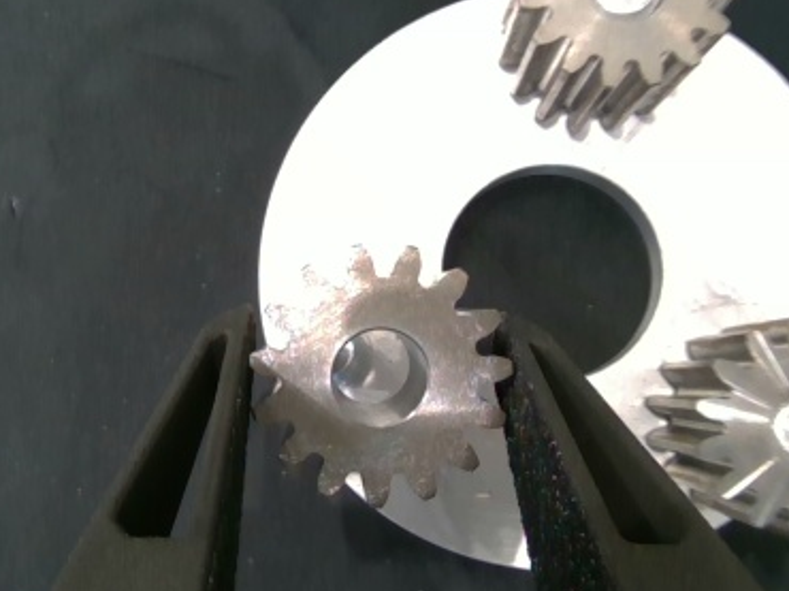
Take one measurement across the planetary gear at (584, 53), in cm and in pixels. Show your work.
True size ≈ 4.2 cm
Opposite edges: (504, 53), (704, 53)
Apparent size = 704 − 504 = 200 px
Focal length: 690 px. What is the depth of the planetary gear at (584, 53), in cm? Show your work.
Depth = focal length × true size / apparent size = 690 × 4.2 / 200 = 14.5 cm
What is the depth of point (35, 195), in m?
0.183
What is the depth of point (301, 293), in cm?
10.6
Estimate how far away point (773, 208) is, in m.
0.161
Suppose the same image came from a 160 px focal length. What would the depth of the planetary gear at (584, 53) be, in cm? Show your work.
Depth = focal length × true size / apparent size = 160 × 4.2 / 200 = 3.4 cm
